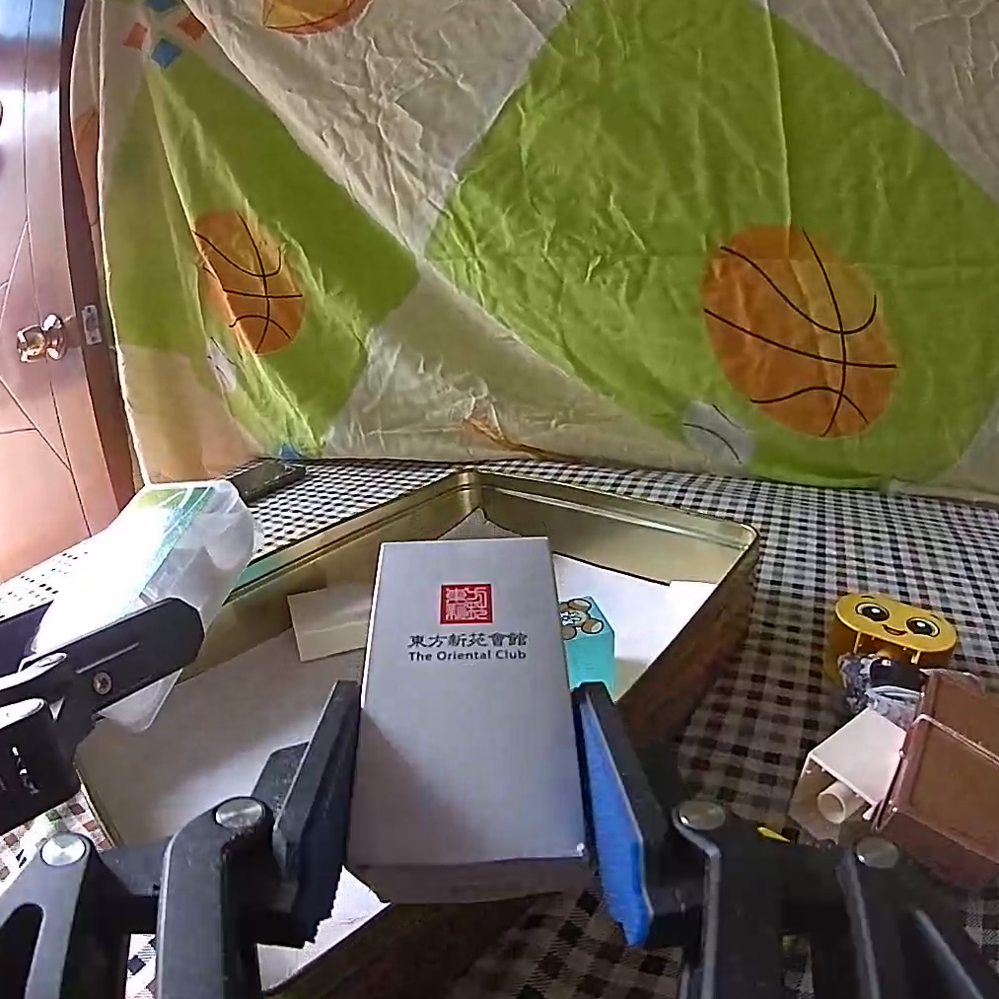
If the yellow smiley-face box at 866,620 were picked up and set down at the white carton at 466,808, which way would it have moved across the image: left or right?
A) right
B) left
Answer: B
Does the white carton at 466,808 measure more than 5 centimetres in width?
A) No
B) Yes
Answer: A
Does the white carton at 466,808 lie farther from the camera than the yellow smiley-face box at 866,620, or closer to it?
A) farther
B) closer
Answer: B
